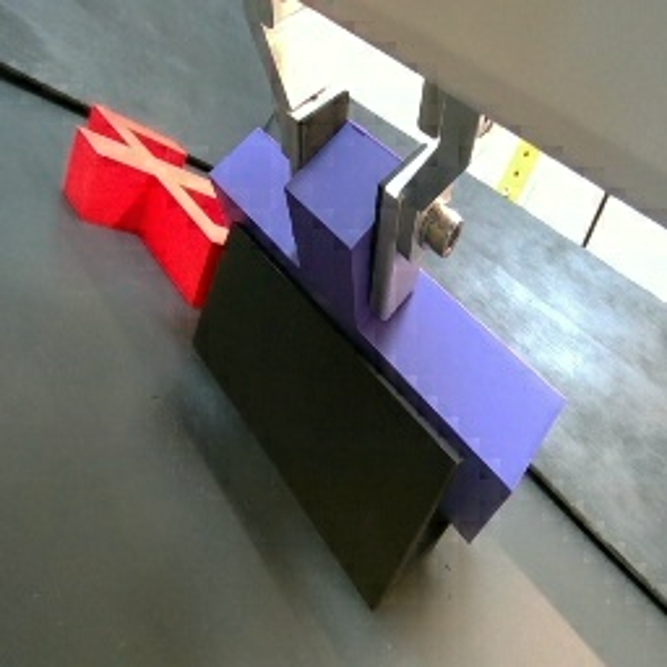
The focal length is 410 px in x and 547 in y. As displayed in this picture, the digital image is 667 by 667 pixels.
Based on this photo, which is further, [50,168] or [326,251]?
[50,168]

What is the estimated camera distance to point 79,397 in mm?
130

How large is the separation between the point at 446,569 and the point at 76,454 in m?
0.143

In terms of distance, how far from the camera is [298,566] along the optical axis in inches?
5.09

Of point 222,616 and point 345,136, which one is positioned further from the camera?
point 345,136

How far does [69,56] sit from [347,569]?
0.397 m

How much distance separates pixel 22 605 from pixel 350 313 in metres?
0.102

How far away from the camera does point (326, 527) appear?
144 millimetres

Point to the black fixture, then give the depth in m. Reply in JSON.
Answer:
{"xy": [326, 449], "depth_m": 0.146}

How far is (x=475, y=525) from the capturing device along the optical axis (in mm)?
152

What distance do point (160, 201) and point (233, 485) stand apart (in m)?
0.150

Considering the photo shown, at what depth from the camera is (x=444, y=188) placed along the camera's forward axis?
0.106 m

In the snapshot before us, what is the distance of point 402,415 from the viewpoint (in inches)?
5.13

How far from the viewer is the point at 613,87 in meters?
0.051

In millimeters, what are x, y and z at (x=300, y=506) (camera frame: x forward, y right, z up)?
(150, -9, -47)

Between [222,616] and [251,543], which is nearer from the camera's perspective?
[222,616]

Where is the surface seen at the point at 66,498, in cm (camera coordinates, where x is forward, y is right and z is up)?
(10.4, -6.7, -3.1)

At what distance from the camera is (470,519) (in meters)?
0.152
